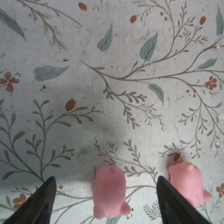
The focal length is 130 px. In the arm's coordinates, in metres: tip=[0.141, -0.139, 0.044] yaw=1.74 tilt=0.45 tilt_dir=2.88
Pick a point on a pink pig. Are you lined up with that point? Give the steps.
Pink pig: pixel (109, 192)
Where the gripper would land: (100, 171)
Gap right in the image ≈ 0.007 m
Gap up in the image ≈ -0.014 m
Image right, in the arm's axes = (cos(yaw), sin(yaw)) = (cos(1.74), sin(1.74)) = (-0.168, 0.986)
Image up, in the arm's axes = (-sin(yaw), cos(yaw)) = (-0.986, -0.168)
Move = gap right · image right + gap up · image up = 0.007 · (-0.168, 0.986) + (-0.014) · (-0.986, -0.168) = (0.013, 0.009) m
New position = tip + move = (0.141, -0.139) + (0.013, 0.009) = (0.154, -0.130) m
Length of the move = √(0.013² + 0.009²) = 0.016 m
Lined up (within 0.02 m)? 0.016 < 0.02, so yes
